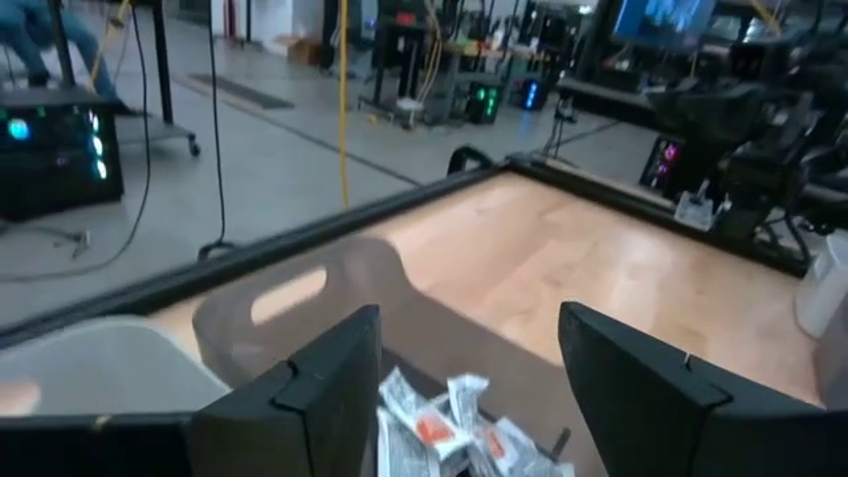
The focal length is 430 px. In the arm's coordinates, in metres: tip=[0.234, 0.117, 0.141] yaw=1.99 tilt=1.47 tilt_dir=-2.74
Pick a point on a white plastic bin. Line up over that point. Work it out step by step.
White plastic bin: pixel (107, 366)
Going straight down, the gripper lands: below the picture
Gap right in the picture ≈ -0.132 m
Gap up in the picture ≈ 0.049 m
Picture right, in the arm's axes = (cos(yaw), sin(yaw)) = (cos(1.99), sin(1.99)) = (-0.407, 0.913)
Picture up, in the arm's axes = (-sin(yaw), cos(yaw)) = (-0.913, -0.407)
Move = gap right × picture right + gap up × picture up = -0.132 × (-0.407, 0.913) + 0.049 × (-0.913, -0.407) = (0.009, -0.140) m
Goal = tip + move = (0.234, 0.117) + (0.009, -0.140) = (0.243, -0.023) m
Distance to move = √(0.009² + (-0.140)²) = 0.140 m
Lined up already (within 0.02 m)? 0.140 ≥ 0.02, so no
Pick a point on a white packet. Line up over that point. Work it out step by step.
White packet: pixel (416, 412)
Going straight down, the gripper lands: below the picture
Gap right in the picture ≈ 0.008 m
Gap up in the picture ≈ 0.084 m
Picture right, in the arm's axes = (cos(yaw), sin(yaw)) = (cos(1.99), sin(1.99)) = (-0.407, 0.913)
Picture up, in the arm's axes = (-sin(yaw), cos(yaw)) = (-0.913, -0.407)
Move = gap right × picture right + gap up × picture up = 0.008 × (-0.407, 0.913) + 0.084 × (-0.913, -0.407) = (-0.080, -0.027) m
Goal = tip + move = (0.234, 0.117) + (-0.080, -0.027) = (0.154, 0.090) m
Distance to move = √((-0.080)² + (-0.027)²) = 0.084 m
Lined up already (within 0.02 m)? 0.084 ≥ 0.02, so no
